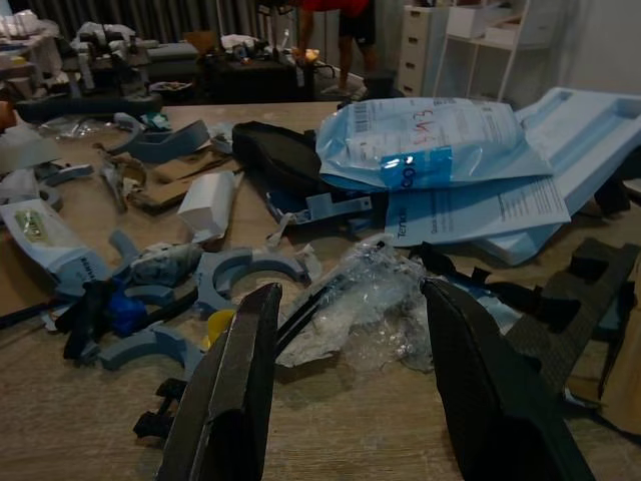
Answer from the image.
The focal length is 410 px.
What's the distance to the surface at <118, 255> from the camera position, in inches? 12.7 inches.
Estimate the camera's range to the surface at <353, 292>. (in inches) 10.1 inches.
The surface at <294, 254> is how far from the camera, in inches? 12.6 inches.
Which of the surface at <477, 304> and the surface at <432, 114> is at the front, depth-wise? The surface at <477, 304>.
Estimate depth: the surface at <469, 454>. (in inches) 3.0 inches.
